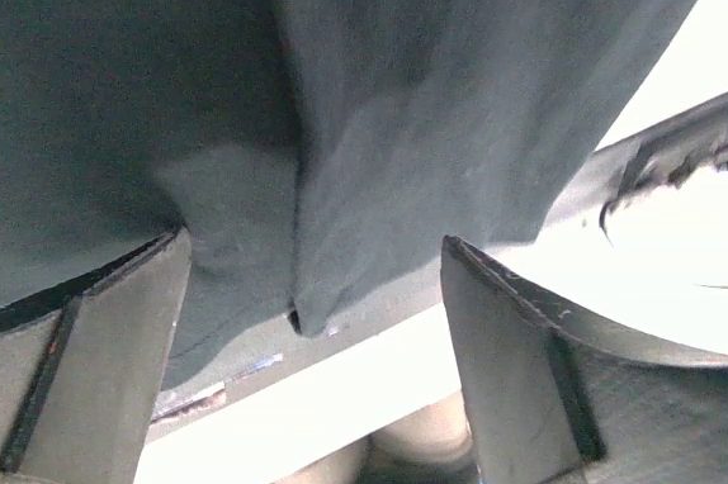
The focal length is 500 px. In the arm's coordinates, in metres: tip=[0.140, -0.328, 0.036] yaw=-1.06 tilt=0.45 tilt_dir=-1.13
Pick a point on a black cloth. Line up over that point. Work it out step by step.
Black cloth: at (471, 25)
Where the gripper would land: (280, 179)
Error right in the picture ≈ 0.061 m
Error up in the picture ≈ 0.044 m
Picture right, in the arm's axes = (cos(yaw), sin(yaw)) = (cos(-1.06), sin(-1.06)) = (0.489, -0.872)
Picture up, in the arm's axes = (-sin(yaw), cos(yaw)) = (0.872, 0.489)
Move = error right × picture right + error up × picture up = 0.061 × (0.489, -0.872) + 0.044 × (0.872, 0.489) = (0.068, -0.032) m
Goal = tip + move = (0.140, -0.328) + (0.068, -0.032) = (0.208, -0.360) m
Distance to move = √(0.068² + (-0.032)²) = 0.075 m
Lined up to begin with (within 0.02 m)? 0.075 ≥ 0.02, so no
